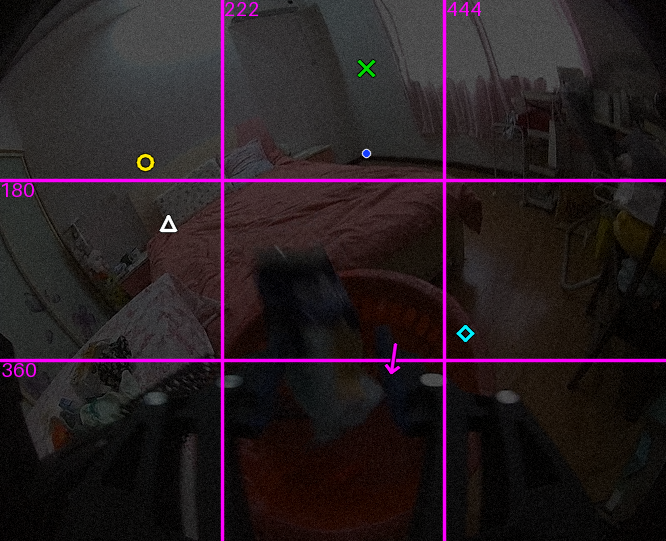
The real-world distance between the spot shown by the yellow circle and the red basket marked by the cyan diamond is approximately 2.62m.
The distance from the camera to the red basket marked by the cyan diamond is 0.19m.
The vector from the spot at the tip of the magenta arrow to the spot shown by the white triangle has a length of 2.28m.
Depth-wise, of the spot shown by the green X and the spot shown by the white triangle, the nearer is the spot shown by the white triangle.
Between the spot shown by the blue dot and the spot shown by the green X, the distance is 1.13m.
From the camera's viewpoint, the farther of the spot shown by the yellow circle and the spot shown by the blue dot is the spot shown by the blue dot.
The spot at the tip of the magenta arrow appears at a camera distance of 0.08m.
